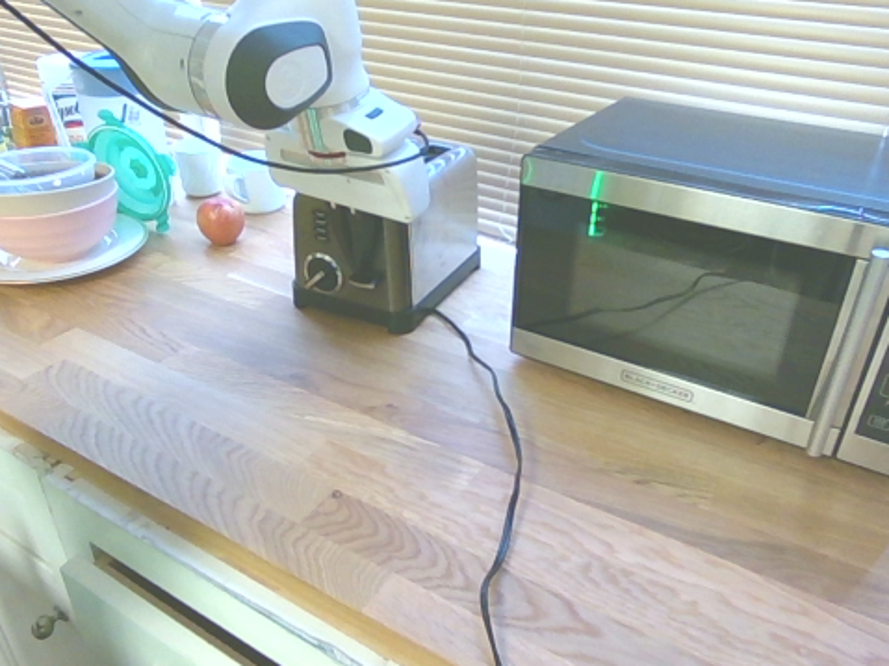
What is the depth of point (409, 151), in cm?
71.5
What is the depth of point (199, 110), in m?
0.638
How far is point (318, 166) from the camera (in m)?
0.775
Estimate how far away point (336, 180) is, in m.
0.769
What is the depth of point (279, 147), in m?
0.789
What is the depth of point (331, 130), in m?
0.698
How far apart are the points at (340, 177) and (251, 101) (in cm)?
17.4
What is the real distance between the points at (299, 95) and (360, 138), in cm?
8.2
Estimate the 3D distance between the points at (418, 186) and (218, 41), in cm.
22.6
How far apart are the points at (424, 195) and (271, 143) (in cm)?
18.5
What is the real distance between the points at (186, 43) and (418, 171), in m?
0.234
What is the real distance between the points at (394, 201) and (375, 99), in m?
0.100
